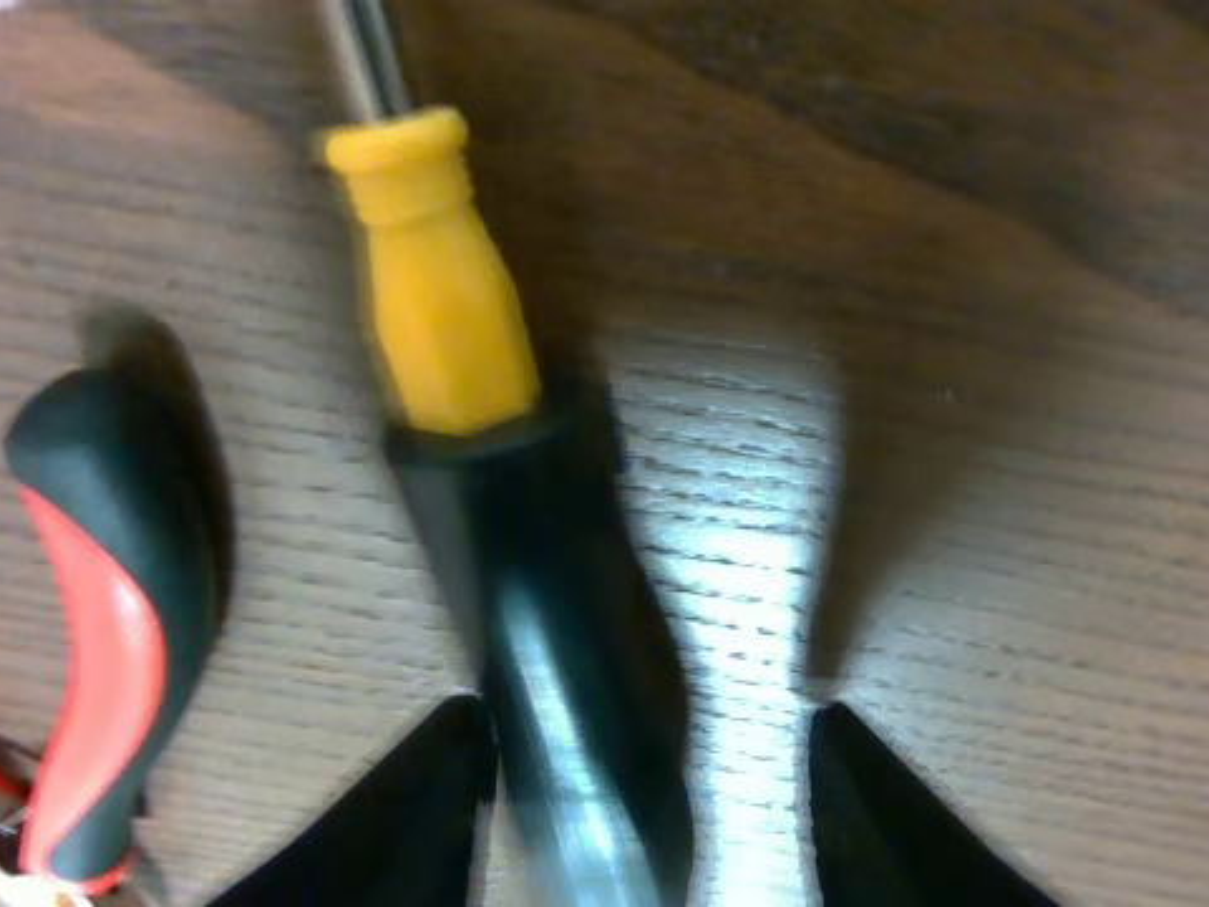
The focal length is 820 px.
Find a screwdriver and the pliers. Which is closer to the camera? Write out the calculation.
Screwdriver: pixel (502, 439), depth ≈ 7.2 cm
Pliers: pixel (21, 840), depth ≈ 11.3 cm
Depths: 7.2 < 11.3
Closer: screwdriver
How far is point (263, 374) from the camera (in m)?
0.084
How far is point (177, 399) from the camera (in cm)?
8.5
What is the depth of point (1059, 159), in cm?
6.9
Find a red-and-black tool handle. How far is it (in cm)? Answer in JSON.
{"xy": [104, 462], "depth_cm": 7.6}
